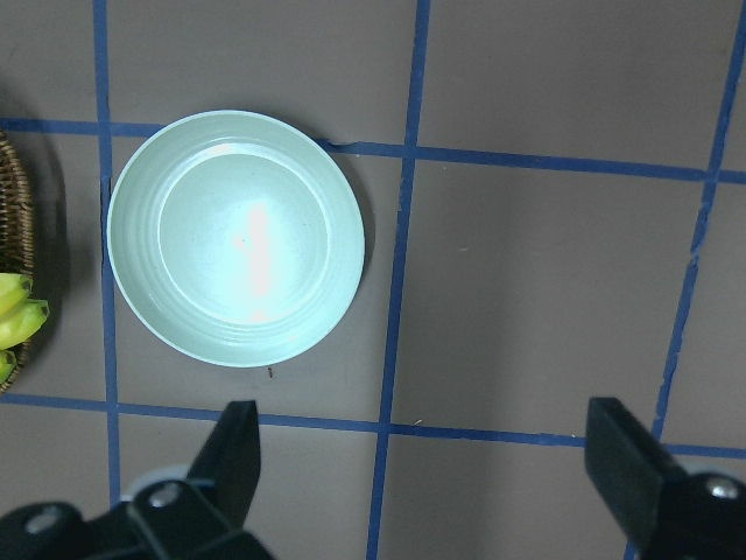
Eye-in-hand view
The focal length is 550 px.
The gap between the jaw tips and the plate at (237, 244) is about 31 centimetres.
